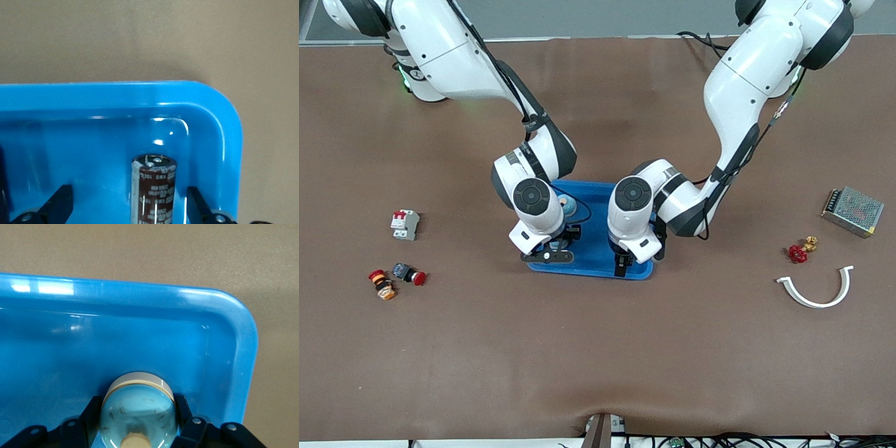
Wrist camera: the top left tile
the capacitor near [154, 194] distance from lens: 11.9 centimetres
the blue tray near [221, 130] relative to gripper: right: 5.5 centimetres / up: 6.2 centimetres / back: 4.9 centimetres
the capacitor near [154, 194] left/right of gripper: right
